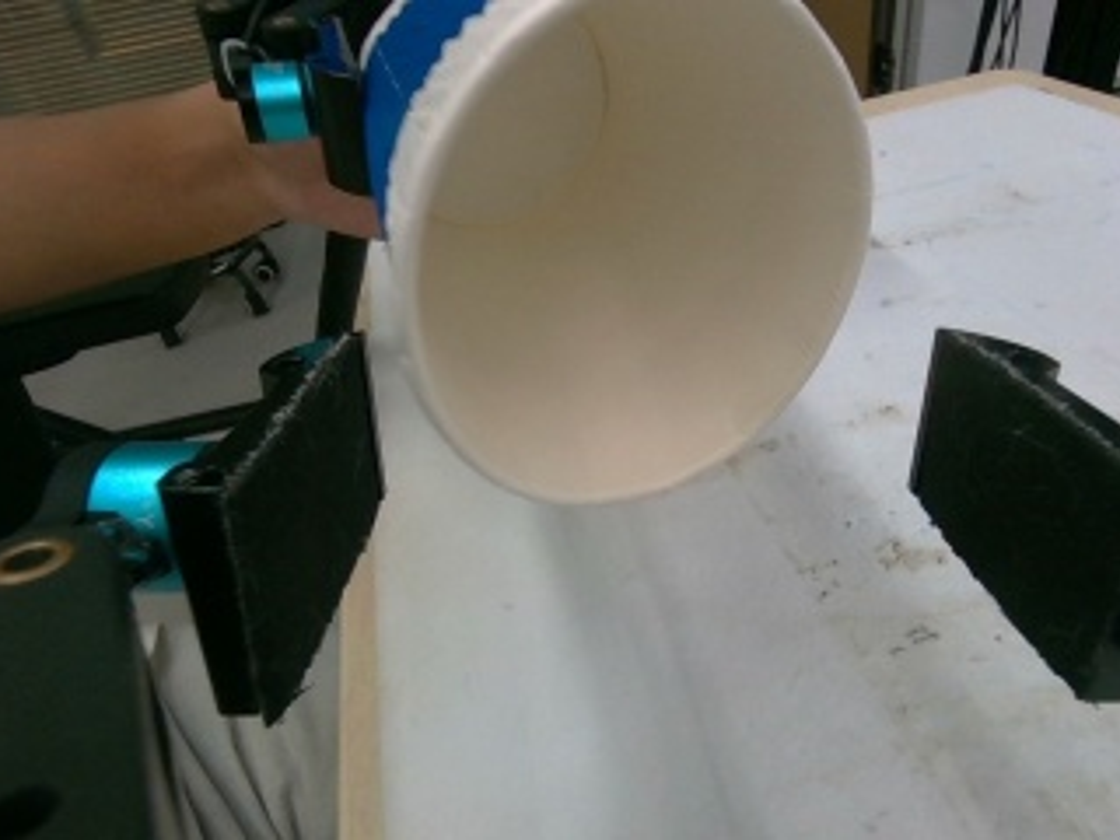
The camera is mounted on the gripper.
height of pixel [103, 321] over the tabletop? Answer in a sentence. Relative to the tabletop, the height of pixel [103, 321] is 39 millimeters.
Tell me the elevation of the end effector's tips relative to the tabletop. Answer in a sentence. The tool tip's height over the tabletop is 127 millimeters.
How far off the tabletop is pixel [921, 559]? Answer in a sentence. Measured up from the tabletop, pixel [921, 559] is at 0 millimeters.
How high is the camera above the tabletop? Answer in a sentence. The camera is 202 millimeters above the tabletop.
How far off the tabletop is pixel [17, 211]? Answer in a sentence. Pixel [17, 211] is 111 millimeters above the tabletop.
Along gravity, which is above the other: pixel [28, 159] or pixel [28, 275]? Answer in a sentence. The one that's higher is pixel [28, 159].
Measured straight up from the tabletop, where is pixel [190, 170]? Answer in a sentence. Measured up from the tabletop, pixel [190, 170] is at 117 millimeters.
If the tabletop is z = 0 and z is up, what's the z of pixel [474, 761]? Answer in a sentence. Relative to the tabletop, the height of pixel [474, 761] is 0 millimeters.
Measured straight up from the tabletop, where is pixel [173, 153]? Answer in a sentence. Pixel [173, 153] is 124 millimeters above the tabletop.
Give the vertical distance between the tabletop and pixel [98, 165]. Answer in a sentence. Relative to the tabletop, the height of pixel [98, 165] is 123 millimeters.
